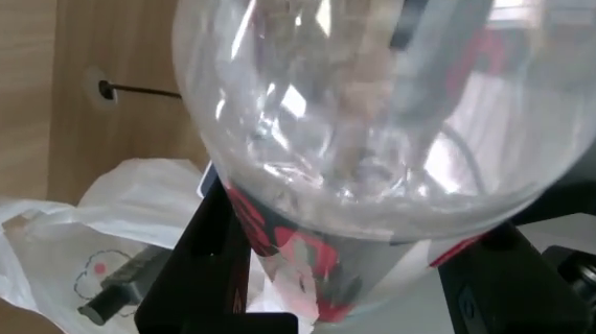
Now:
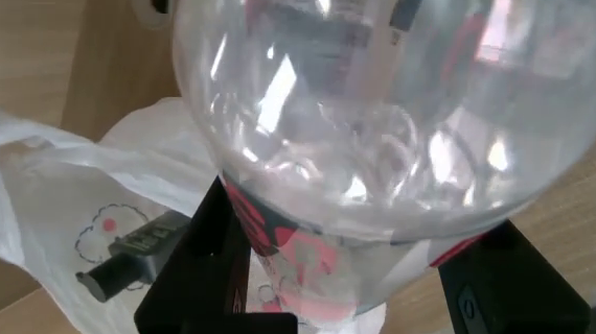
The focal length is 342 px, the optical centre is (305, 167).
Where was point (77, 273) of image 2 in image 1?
[79, 308]
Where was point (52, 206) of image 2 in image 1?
[51, 260]
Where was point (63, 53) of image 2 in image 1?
[39, 140]
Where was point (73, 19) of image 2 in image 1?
[44, 113]
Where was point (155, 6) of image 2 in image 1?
[104, 95]
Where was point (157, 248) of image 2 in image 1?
[137, 276]
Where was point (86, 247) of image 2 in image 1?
[83, 288]
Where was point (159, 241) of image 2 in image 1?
[138, 270]
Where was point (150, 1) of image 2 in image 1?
[99, 91]
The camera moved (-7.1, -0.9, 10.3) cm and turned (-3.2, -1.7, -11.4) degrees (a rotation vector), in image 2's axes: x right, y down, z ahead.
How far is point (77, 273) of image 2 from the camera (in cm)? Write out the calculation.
In image 1: (79, 308)
Lens distortion: small
Corrected for the turn = (79, 308) rotated by (3.2, 1.7, 11.4) degrees = (76, 239)
Shift in y = 239 − 273 = -34 px
Pixels from centre = 239 − 167 = 72 px
Depth = (focal length × move down − pixels from centre × move ahead) / shift = (342 × (-0.9) − 72 × 10.3) / (-34) = (-307.8 − 741.6) / (-34) = -1049.4 / (-34) = 30.9 cm
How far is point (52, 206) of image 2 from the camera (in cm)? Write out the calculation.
In image 1: (51, 260)
Lens distortion: small
Corrected for the turn = (51, 260) rotated by (3.2, 1.7, 11.4) degrees = (58, 189)
Shift in y = 189 − 206 = -17 px
Pixels from centre = 189 − 167 = 22 px
Depth = (focal length × move down − pixels from centre × move ahead) / shift = (342 × (-0.9) − 22 × 10.3) / (-17) = (-307.8 − 226.6) / (-17) = -534.4 / (-17) = 31.4 cm
